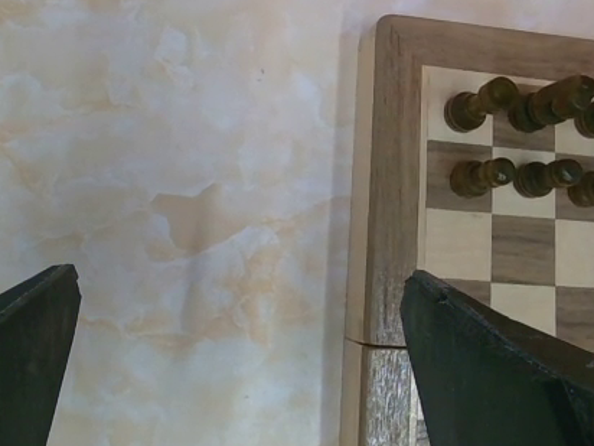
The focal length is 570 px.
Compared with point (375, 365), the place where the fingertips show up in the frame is higher.
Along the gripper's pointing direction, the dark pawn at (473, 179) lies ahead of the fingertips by 8 centimeters.
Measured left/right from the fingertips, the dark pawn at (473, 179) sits 10 centimeters right.
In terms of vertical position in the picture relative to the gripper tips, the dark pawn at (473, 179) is further up.
